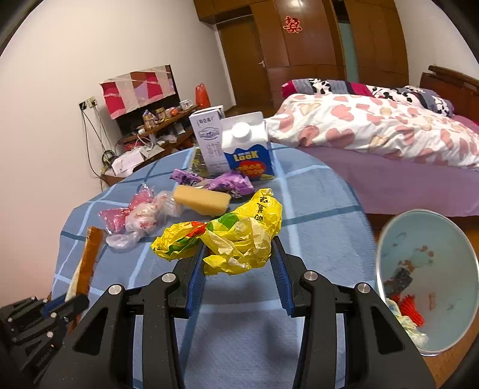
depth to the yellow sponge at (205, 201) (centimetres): 26.2
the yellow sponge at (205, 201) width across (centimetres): 3.7
